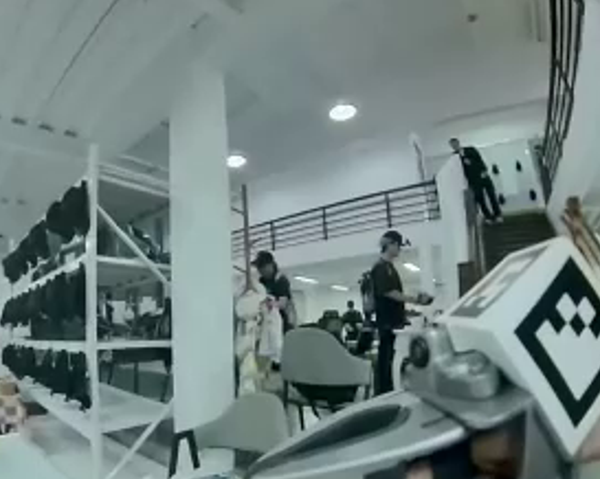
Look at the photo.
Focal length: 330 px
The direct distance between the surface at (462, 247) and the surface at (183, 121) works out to 2.79m.
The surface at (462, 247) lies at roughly 3.39m from the camera.
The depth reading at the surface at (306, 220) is 8.17m.
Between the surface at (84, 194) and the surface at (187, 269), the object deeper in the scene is the surface at (187, 269).
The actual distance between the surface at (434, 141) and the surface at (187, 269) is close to 7.55m.
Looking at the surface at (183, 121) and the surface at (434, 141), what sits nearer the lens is the surface at (183, 121).
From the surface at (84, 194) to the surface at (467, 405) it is 1.68m.
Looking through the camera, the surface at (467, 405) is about 0.14m away.
